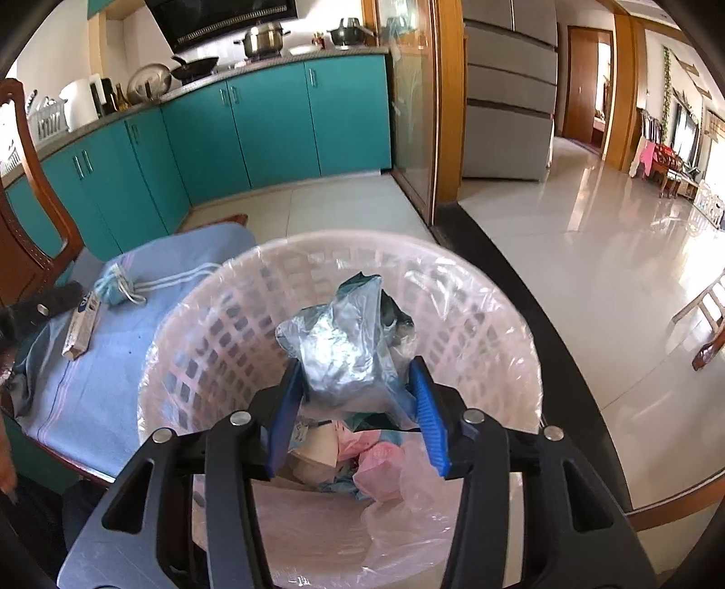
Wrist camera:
| the point at <226, 260> compared to the point at <544, 244>, nearer | the point at <226, 260> |
| pixel of the pink lined basket | <506, 317> |
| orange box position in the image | can't see any orange box |
| the point at <354, 380> or the point at <161, 158> nearer camera | the point at <354, 380> |
